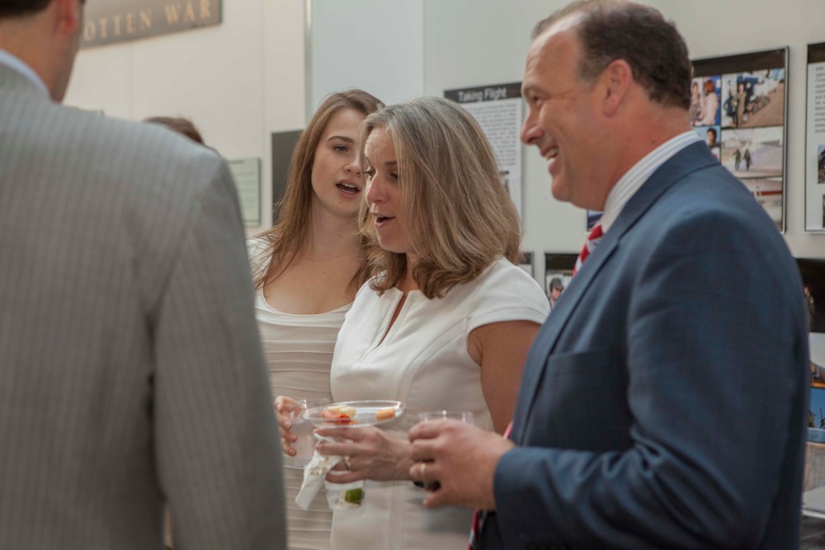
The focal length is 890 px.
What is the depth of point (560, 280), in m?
3.568
